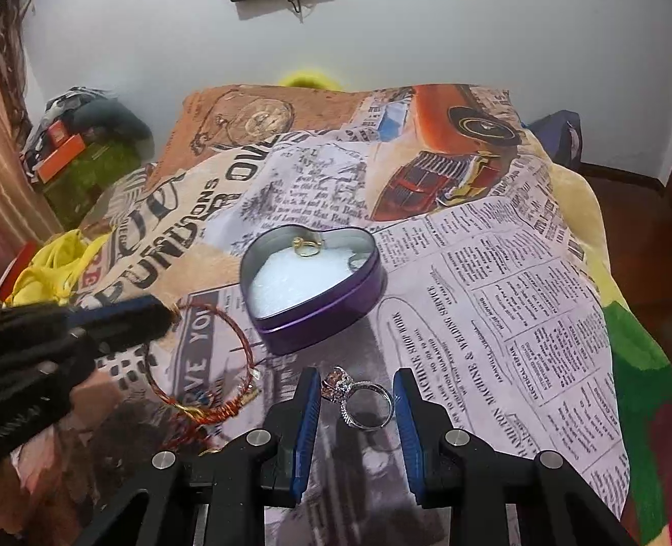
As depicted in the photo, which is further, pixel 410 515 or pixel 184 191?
pixel 184 191

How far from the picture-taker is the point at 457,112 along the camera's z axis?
0.532 metres

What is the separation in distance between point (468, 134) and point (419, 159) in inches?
10.08

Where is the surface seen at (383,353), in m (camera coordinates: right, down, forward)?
(0.027, 0.046, 0.177)

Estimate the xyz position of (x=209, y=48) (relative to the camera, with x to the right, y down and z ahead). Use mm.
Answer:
(-583, -1035, 1078)

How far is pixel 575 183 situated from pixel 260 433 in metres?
0.485

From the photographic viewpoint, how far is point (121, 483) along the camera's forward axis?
0.379 ft

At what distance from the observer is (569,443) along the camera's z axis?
10.7 cm

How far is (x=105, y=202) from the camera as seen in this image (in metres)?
0.933

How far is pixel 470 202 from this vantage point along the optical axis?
0.266 metres

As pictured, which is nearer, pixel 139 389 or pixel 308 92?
pixel 139 389

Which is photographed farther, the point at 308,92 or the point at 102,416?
the point at 308,92

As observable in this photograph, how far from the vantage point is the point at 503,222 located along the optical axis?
0.245 m

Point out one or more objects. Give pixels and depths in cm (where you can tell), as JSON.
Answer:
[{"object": "silver ring", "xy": [366, 406]}, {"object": "newspaper-print blanket", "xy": [505, 311], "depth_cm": 17.9}, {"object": "heart-shaped purple tin", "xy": [311, 290]}]

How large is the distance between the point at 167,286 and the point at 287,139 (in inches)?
8.64

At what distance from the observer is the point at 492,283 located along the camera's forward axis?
0.650 ft

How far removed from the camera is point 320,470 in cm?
12.8

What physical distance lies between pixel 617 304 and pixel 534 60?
138.6 cm
